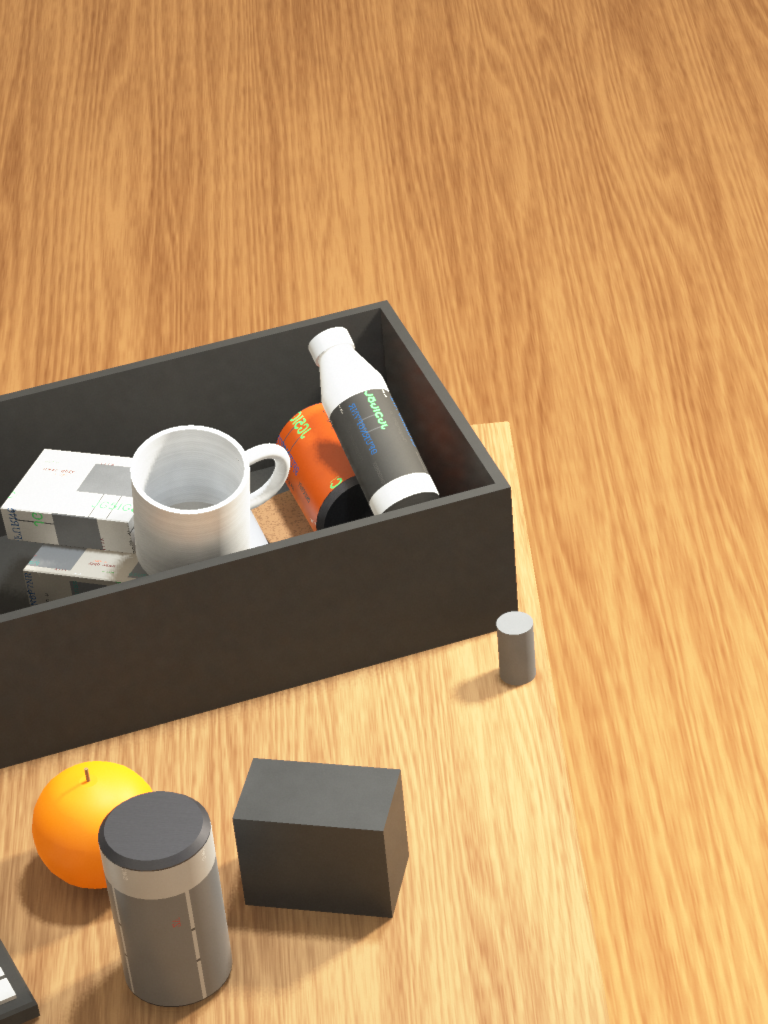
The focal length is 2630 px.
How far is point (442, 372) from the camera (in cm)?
320.7
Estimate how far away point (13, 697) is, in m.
1.729
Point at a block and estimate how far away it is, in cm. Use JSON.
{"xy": [321, 837], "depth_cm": 159.0}
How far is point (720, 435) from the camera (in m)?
3.057
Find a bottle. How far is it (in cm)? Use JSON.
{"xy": [369, 426], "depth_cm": 179.1}
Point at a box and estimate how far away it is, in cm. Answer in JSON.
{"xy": [74, 502], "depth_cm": 181.3}
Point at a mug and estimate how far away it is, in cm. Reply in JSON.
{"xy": [196, 484], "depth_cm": 179.7}
